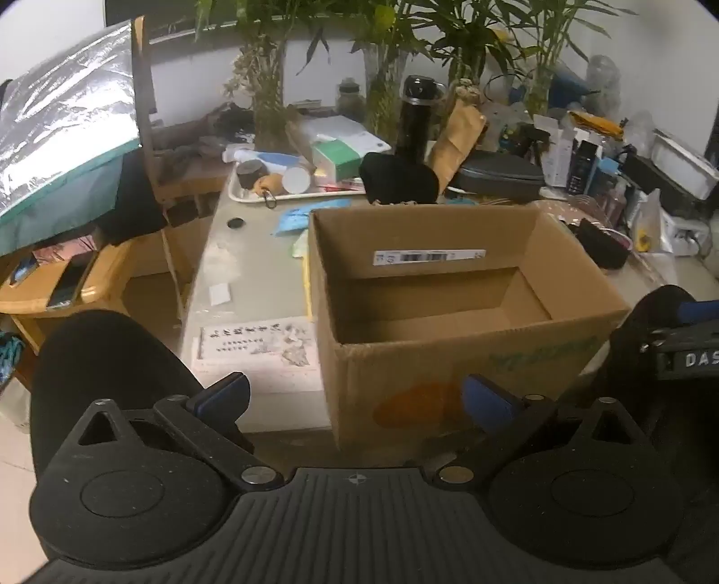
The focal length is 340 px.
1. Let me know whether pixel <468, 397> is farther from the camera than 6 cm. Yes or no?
yes
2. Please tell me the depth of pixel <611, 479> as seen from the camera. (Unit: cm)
Looks like 4.7 cm.
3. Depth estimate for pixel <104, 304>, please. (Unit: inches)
Somewhere near 19.6 in.
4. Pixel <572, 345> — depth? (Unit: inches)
Roughly 9.2 in from the viewpoint.
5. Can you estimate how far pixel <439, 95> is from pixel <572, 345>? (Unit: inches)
Around 20.5 in.
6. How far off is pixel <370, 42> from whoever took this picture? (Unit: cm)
About 55.9 cm from the camera.
